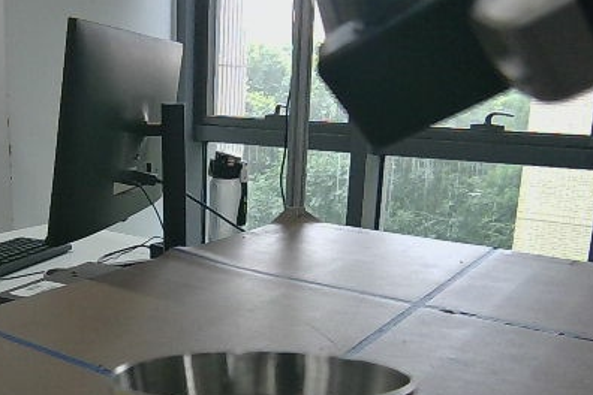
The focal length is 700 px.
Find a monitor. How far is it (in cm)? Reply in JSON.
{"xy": [120, 75], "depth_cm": 108.3}
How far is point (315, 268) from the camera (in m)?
1.050
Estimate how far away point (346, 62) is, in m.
0.116
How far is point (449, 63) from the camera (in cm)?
11.1
